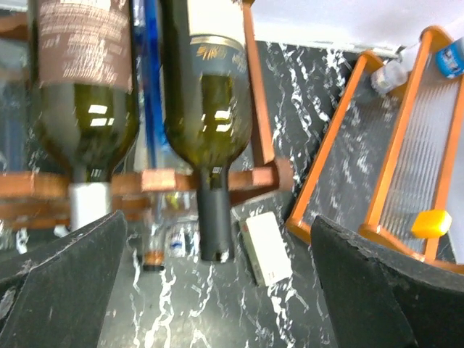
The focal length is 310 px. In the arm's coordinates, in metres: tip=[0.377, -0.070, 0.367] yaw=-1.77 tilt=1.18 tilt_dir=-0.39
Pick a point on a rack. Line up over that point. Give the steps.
Rack: at (19, 197)
Where the gripper would land: (117, 244)
Error right in the image ≈ -0.095 m
Error up in the image ≈ 0.017 m
Image right, in the arm's axes = (cos(yaw), sin(yaw)) = (cos(-1.77), sin(-1.77)) = (-0.198, -0.980)
Image up, in the arm's axes = (-sin(yaw), cos(yaw)) = (0.980, -0.198)
Move = error right × image right + error up × image up = -0.095 × (-0.198, -0.980) + 0.017 × (0.980, -0.198) = (0.035, 0.090) m
New position = tip + move = (0.377, -0.070) + (0.035, 0.090) = (0.412, 0.020) m
Distance to move = √(0.035² + 0.090²) = 0.097 m
Lined up before moving (within 0.02 m)? 0.097 ≥ 0.02, so no
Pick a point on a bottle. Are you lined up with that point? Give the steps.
Bottle: at (207, 101)
Where the gripper would land: (117, 244)
Error right in the image ≈ 0.022 m
Error up in the image ≈ 0.095 m
Image right, in the arm's axes = (cos(yaw), sin(yaw)) = (cos(-1.77), sin(-1.77)) = (-0.198, -0.980)
Image up, in the arm's axes = (-sin(yaw), cos(yaw)) = (0.980, -0.198)
Move = error right × image right + error up × image up = 0.022 × (-0.198, -0.980) + 0.095 × (0.980, -0.198) = (0.089, -0.040) m
New position = tip + move = (0.377, -0.070) + (0.089, -0.040) = (0.466, -0.110) m
Distance to move = √(0.089² + (-0.040)²) = 0.098 m
Lined up (within 0.02 m)? 0.098 ≥ 0.02, so no
